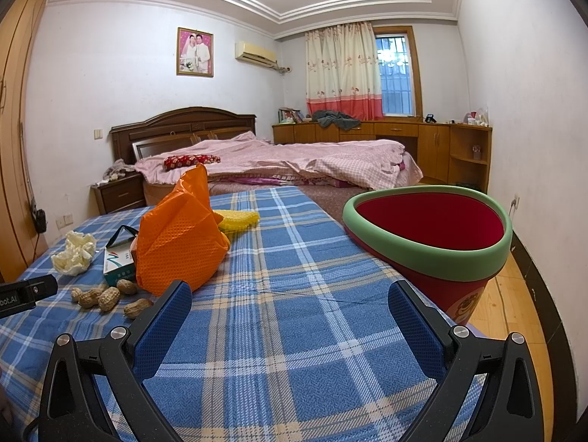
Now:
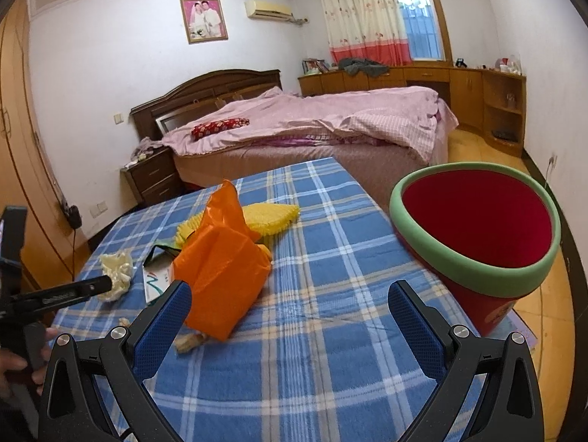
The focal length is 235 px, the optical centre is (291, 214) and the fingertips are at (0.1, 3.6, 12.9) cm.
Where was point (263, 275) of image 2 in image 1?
[220, 253]
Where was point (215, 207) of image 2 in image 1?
[186, 182]
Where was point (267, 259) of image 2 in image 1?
[226, 243]
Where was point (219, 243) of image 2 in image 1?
[185, 209]
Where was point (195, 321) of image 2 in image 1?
[149, 279]
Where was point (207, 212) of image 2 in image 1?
[180, 182]
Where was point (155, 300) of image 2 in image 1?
[113, 271]
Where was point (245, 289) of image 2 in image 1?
[201, 260]
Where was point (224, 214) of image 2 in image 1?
[193, 190]
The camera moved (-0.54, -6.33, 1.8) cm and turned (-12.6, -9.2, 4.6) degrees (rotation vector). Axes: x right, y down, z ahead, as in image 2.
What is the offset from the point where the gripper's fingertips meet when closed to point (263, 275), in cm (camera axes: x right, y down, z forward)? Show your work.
In image 1: (220, 253)
Lens distortion: small
With the camera's turn undone = (220, 253) rotated by (12.6, 9.2, -4.6) degrees = (262, 204)
Disparity in y = 204 − 275 = -71 px
Pixels from centre = 204 − 214 = -10 px
Depth = (focal length × move down − pixels from centre × move ahead) ÷ disparity = (235 × (-6.33) − (-10) × 1.8) ÷ (-71) = (-1487.55 − (-18)) ÷ (-71) = -1469.55 ÷ (-71) = 20.7 cm
Right of the camera ≈ -2.6 cm
Down from the camera ≈ 5.5 cm
Offset = (right, down, depth) − fingertips = (-2.6, 5.5, 20.7) − (0.1, 3.6, 12.9) = (-2.7, 1.9, 7.8) cm
Would closing now pinch that exact spot? no
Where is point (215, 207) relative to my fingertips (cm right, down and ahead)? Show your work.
In image 1: (186, 182)
Lens distortion: small
With the camera's turn undone = (186, 182) rotated by (12.6, 9.2, -4.6) degrees = (220, 138)
Disparity in y = 138 − 207 = -69 px
Pixels from centre = 138 − 214 = -76 px
Depth = (focal length × move down − pixels from centre × move ahead) ÷ disparity = (235 × (-6.33) − (-76) × 1.8) ÷ (-69) = (-1487.55 − (-136.8)) ÷ (-69) = -1350.75 ÷ (-69) = 19.6 cm
Right of the camera ≈ -6.6 cm
Down from the camera ≈ -0.6 cm
Offset = (right, down, depth) − fingertips = (-6.6, -0.6, 19.6) − (0.1, 3.6, 12.9) = (-6.7, -4.2, 6.7) cm
Would closing now pinch that exact spot? no
